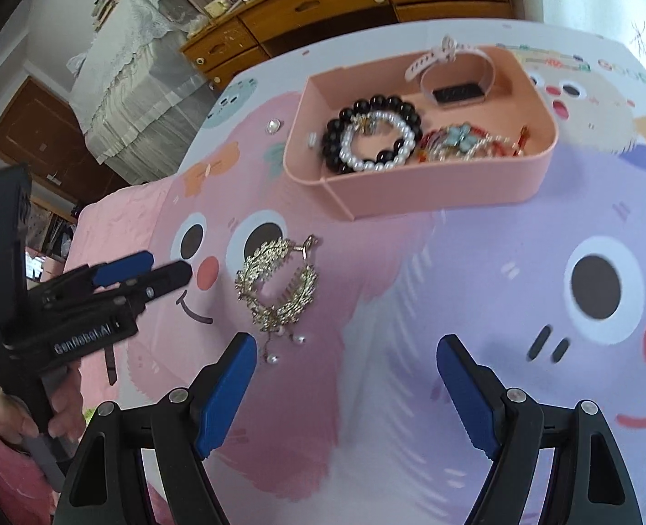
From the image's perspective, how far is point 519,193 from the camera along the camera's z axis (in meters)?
0.14

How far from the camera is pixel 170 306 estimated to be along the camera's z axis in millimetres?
272

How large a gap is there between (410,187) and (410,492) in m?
0.18

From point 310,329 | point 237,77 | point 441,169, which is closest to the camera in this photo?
point 441,169

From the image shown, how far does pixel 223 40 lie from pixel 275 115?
86.8 cm

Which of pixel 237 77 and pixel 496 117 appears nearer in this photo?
pixel 496 117

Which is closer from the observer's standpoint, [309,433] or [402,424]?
[402,424]

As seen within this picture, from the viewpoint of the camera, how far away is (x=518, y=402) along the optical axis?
0.06m

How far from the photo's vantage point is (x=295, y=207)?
22.8 cm

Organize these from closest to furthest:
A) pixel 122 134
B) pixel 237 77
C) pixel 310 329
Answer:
1. pixel 310 329
2. pixel 237 77
3. pixel 122 134

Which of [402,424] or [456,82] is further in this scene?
[456,82]

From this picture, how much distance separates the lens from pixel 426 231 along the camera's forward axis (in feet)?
0.56

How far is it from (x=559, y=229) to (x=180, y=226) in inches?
14.67

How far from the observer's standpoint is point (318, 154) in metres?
0.22

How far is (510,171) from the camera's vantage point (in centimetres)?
11.9

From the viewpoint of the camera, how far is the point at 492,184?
0.13 meters

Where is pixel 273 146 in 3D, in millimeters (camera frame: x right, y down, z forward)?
(-54, -123, 276)

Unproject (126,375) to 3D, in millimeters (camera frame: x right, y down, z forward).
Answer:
(-273, 150, 289)

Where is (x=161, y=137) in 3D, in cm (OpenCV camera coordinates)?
(-92.0, -69.5, 127.3)

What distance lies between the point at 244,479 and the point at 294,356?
0.386ft

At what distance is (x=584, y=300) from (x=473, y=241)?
8.1 centimetres

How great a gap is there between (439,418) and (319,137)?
8.75 inches

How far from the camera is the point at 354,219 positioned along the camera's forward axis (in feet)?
0.65
